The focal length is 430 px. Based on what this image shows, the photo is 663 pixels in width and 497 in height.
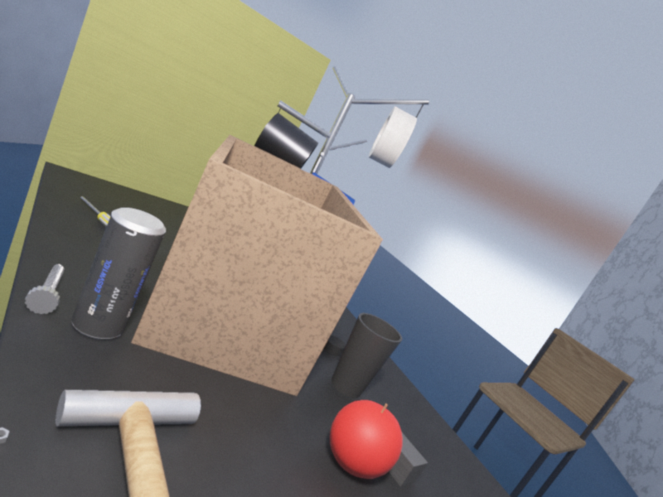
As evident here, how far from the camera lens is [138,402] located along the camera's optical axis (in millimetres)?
364

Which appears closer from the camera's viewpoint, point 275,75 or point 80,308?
point 80,308

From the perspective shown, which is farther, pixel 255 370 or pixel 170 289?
pixel 255 370

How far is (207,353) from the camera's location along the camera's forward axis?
0.49 metres

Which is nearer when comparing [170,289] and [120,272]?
[120,272]

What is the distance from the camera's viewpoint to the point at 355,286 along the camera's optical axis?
1.604ft

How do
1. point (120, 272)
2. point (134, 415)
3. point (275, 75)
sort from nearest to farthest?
1. point (134, 415)
2. point (120, 272)
3. point (275, 75)

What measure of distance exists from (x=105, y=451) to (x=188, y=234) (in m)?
0.20

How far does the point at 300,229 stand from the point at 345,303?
0.10m

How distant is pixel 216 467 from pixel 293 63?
1082 millimetres

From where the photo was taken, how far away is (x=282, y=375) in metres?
0.51

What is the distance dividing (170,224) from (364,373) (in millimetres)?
503

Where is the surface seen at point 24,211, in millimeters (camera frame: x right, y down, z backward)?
(-757, -91, -1061)

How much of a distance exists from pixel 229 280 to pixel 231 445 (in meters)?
0.16

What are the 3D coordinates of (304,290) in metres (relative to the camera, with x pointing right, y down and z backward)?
(-0.030, 0.047, -0.481)

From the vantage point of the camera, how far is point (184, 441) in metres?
0.38

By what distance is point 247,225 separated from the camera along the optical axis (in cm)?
44.7

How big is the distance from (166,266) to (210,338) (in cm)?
9.6

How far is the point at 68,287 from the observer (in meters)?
0.51

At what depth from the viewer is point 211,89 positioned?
1131 millimetres

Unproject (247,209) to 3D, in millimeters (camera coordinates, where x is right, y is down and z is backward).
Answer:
(-86, -39, -441)

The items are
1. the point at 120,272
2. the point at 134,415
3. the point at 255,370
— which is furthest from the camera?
the point at 255,370

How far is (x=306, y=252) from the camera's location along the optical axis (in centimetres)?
46.6
